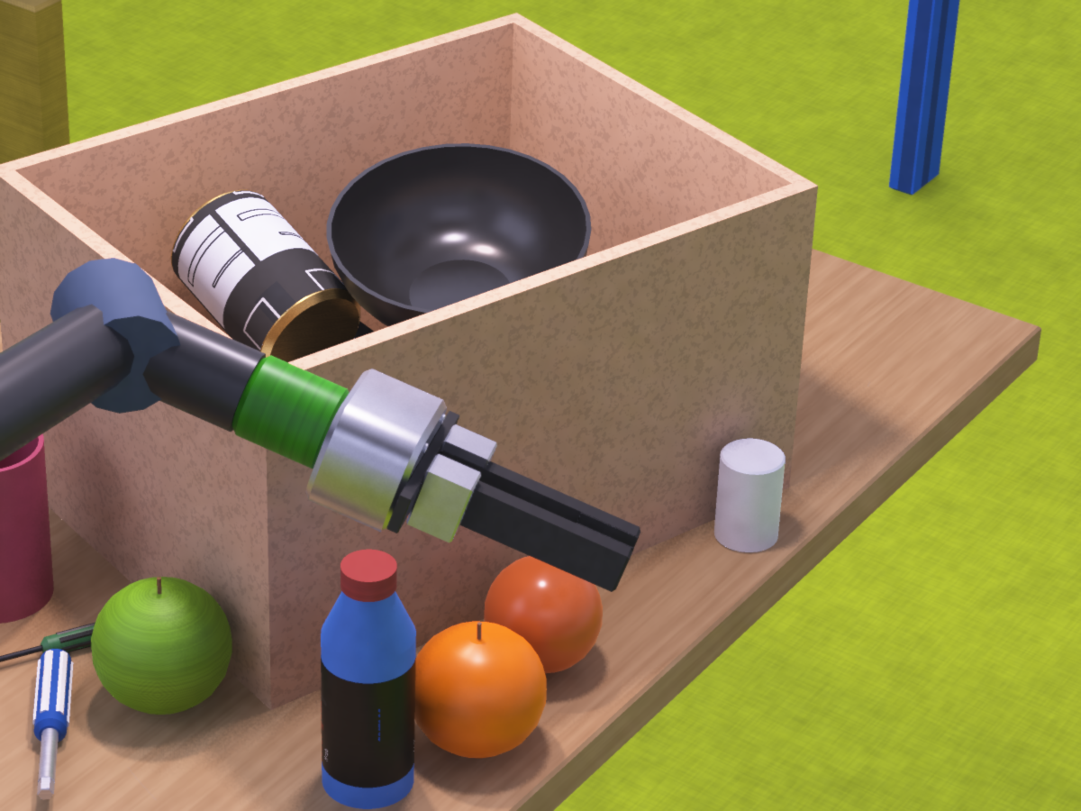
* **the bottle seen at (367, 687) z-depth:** 1.6 m
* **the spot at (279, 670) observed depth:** 1.7 m
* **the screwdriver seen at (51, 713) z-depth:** 1.6 m
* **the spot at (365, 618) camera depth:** 1.5 m
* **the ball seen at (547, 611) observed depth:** 1.7 m
